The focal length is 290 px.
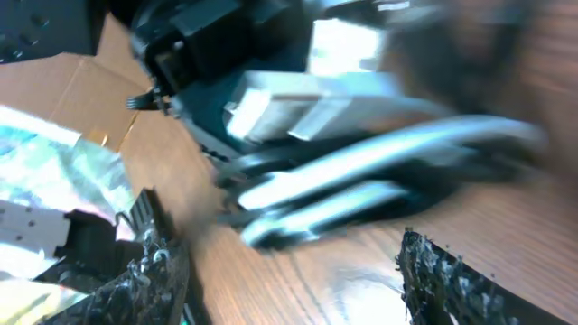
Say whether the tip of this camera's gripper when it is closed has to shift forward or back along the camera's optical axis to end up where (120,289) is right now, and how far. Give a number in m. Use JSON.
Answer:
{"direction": "back", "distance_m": 0.029}

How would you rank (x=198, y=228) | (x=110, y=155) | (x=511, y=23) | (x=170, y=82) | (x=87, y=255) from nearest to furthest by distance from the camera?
(x=170, y=82)
(x=511, y=23)
(x=87, y=255)
(x=198, y=228)
(x=110, y=155)

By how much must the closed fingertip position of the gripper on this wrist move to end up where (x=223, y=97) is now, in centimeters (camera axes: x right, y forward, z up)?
(-2.8, 3.7, 6.4)

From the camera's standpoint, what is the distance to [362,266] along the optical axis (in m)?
0.260

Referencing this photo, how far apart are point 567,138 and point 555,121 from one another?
0.015m

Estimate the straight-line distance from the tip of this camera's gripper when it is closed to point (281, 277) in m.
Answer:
0.237

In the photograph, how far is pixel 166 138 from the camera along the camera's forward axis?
0.656 meters

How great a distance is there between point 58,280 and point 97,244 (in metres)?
0.055

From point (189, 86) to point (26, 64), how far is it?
87.8 cm

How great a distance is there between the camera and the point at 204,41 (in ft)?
0.399

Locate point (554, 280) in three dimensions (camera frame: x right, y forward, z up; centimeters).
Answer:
(16.4, 17.8, -7.3)

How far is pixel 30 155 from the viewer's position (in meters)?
0.785

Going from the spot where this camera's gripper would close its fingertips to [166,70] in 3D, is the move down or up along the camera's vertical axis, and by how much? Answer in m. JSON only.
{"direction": "up", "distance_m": 0.073}

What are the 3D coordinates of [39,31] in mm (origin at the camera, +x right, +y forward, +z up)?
(-130, 152, 68)

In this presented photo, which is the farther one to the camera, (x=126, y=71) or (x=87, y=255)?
(x=126, y=71)

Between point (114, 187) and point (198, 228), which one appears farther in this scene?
point (114, 187)

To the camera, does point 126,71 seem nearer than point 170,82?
No

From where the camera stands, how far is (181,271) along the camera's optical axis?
0.287 feet

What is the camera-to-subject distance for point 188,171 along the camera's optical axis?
53.4 cm

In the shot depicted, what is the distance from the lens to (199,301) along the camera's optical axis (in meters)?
0.388

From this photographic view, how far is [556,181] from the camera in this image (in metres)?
0.193

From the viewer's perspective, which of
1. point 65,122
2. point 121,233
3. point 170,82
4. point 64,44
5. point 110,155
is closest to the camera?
point 170,82

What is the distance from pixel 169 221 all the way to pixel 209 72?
1.464 feet

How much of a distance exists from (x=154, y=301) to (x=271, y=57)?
110 mm

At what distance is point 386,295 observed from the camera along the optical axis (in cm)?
23.8

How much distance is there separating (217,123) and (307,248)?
0.215 metres

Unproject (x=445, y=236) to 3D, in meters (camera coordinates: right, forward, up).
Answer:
(0.123, 0.225, -0.058)
